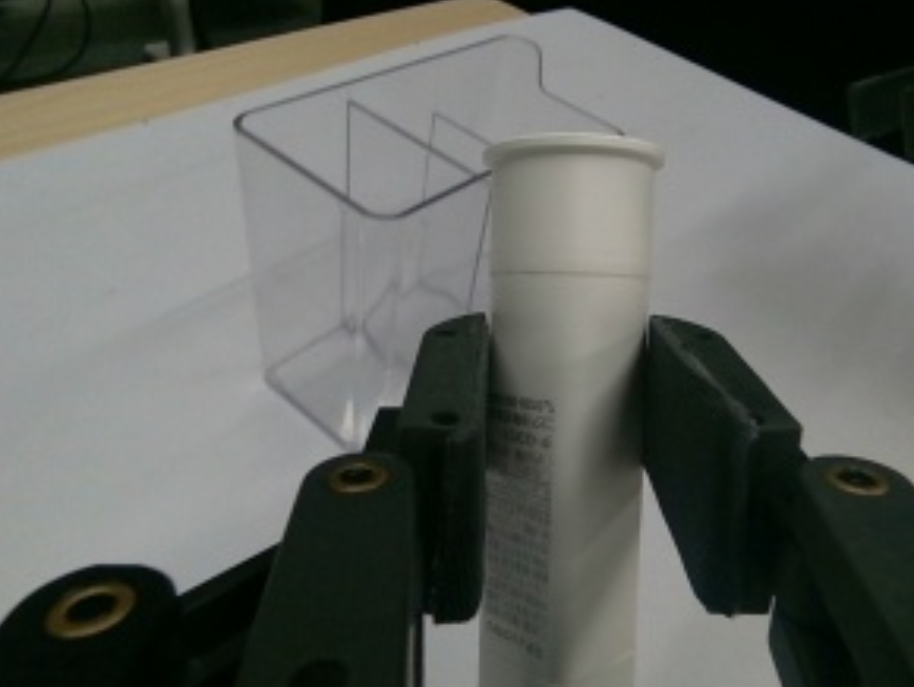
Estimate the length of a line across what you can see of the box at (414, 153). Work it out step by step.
Actual size: about 14.5 cm
Edge pixels: (258, 326), (521, 37)
Size in pixels = sqrt((521 - 258)^2 + (326 - 37)^2) = 391 px
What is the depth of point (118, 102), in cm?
40.3
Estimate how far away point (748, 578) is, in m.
0.08
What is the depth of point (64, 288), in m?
0.27
